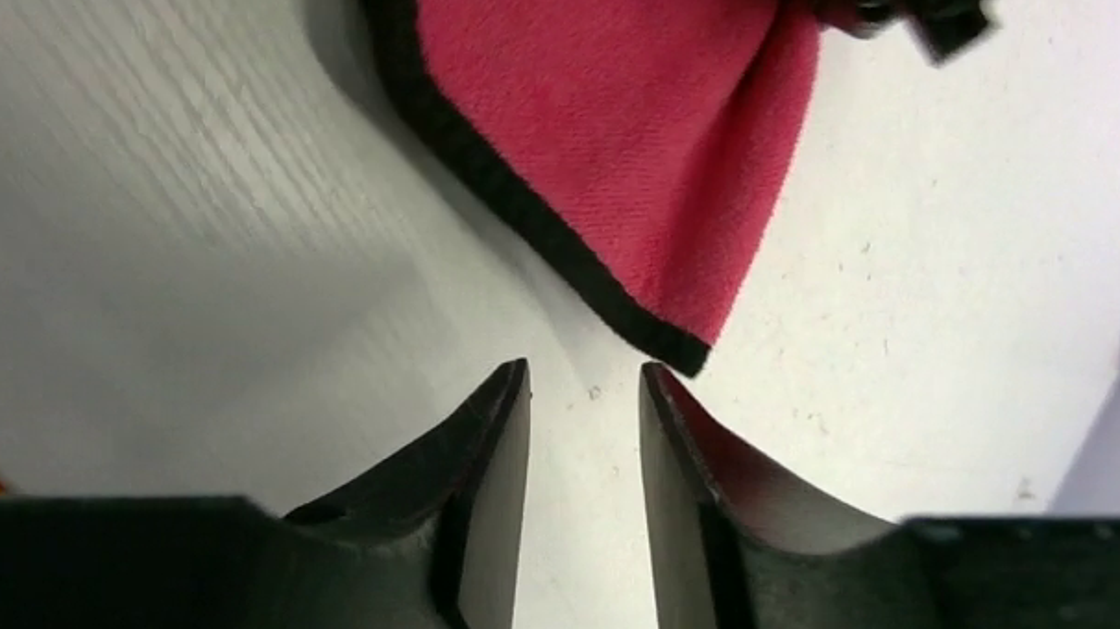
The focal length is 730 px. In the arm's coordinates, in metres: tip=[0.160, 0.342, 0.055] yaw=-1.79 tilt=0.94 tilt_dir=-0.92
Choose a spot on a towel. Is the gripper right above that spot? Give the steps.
Towel: pixel (597, 45)
Where the gripper would land: (454, 331)
Offset right in the image ≈ 0.028 m
Offset up in the image ≈ 0.071 m
Image right, in the arm's axes = (cos(yaw), sin(yaw)) = (cos(-1.79), sin(-1.79)) = (-0.217, -0.976)
Image up, in the arm's axes = (-sin(yaw), cos(yaw)) = (0.976, -0.217)
Move = offset right × image right + offset up × image up = 0.028 × (-0.217, -0.976) + 0.071 × (0.976, -0.217) = (0.063, -0.043) m
New position = tip + move = (0.160, 0.342) + (0.063, -0.043) = (0.223, 0.299) m
Length of the move = √(0.063² + (-0.043)²) = 0.076 m
Lined up (within 0.02 m)? 0.076 ≥ 0.02, so no
